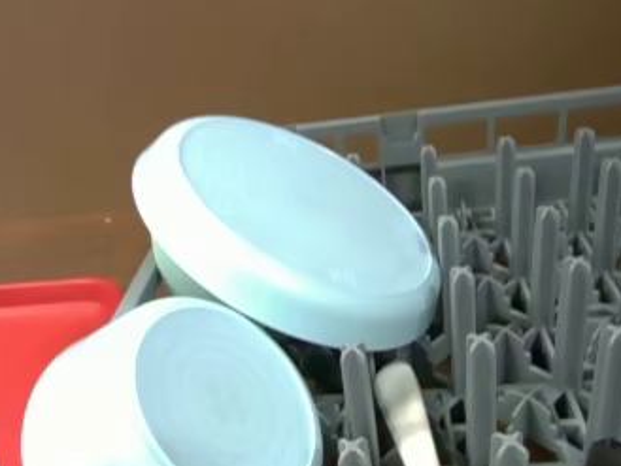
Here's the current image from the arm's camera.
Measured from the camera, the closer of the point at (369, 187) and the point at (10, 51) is the point at (369, 187).
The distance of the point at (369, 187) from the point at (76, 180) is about 378 millimeters.
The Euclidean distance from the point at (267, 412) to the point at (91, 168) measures 479 millimeters.
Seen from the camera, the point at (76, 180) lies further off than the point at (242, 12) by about 87 millimeters.
